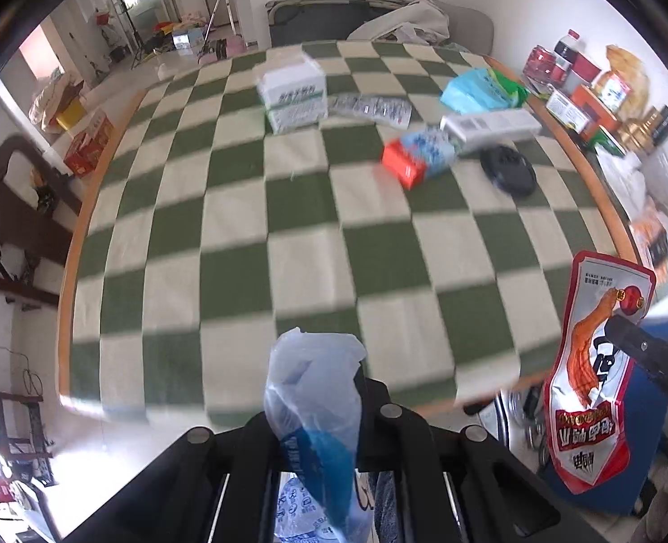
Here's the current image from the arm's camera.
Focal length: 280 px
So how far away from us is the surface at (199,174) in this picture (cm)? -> 30.9
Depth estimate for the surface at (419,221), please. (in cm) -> 28.1
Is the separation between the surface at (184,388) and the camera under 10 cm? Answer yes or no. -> No
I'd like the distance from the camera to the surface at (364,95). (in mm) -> 368
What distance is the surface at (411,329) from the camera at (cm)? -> 23.9
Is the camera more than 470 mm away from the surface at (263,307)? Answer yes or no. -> No
